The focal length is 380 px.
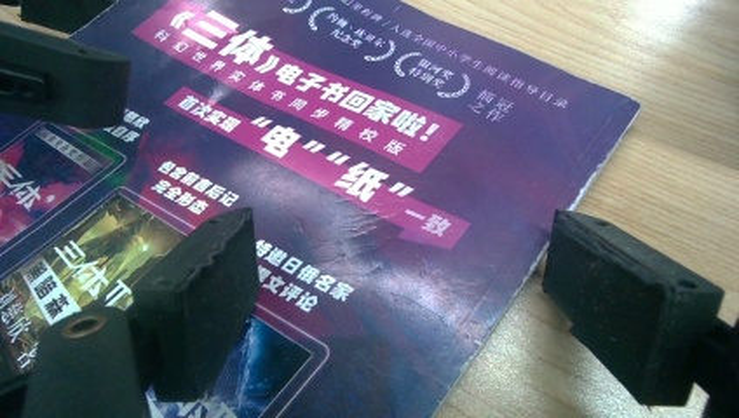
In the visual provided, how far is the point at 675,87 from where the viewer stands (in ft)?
0.432

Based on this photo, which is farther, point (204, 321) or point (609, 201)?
point (609, 201)

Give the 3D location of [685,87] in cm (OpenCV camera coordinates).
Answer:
(11.1, -4.2, 13.1)

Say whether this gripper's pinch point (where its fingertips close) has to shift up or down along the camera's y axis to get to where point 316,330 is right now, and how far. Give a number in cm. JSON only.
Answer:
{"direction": "down", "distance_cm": 2.3}

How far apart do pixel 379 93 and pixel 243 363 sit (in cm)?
9.3

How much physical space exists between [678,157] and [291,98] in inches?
4.98

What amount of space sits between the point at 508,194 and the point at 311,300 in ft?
0.202

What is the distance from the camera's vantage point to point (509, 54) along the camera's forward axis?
0.135 metres

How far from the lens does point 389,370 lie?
0.087 m

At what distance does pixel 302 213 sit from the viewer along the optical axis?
10.9cm

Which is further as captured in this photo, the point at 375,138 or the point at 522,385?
the point at 375,138

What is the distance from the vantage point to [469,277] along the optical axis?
0.096m

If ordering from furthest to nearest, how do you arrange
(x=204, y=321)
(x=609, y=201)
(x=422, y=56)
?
(x=422, y=56)
(x=609, y=201)
(x=204, y=321)

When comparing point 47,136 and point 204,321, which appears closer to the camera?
point 204,321

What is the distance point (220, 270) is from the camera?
6.8 cm

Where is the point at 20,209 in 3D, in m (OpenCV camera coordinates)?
(-0.109, 0.000, 0.118)

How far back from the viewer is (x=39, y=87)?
3.93 inches

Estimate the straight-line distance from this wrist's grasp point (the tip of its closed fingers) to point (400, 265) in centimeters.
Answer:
1.6

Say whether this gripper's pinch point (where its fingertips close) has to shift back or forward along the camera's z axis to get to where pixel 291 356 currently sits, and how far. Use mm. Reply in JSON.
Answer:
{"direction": "back", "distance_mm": 23}

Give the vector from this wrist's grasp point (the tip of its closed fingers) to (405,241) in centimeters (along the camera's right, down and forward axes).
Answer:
(0.1, 0.2, -1.0)

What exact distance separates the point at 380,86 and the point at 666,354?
0.350ft

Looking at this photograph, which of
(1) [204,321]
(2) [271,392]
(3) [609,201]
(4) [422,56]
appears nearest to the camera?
(1) [204,321]

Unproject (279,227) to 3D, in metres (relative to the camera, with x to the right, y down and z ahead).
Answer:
(-0.025, 0.005, 0.107)

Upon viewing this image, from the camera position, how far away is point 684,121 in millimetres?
124

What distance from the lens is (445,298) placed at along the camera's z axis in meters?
0.094

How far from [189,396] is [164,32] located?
5.74 inches

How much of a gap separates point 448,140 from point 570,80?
0.049m
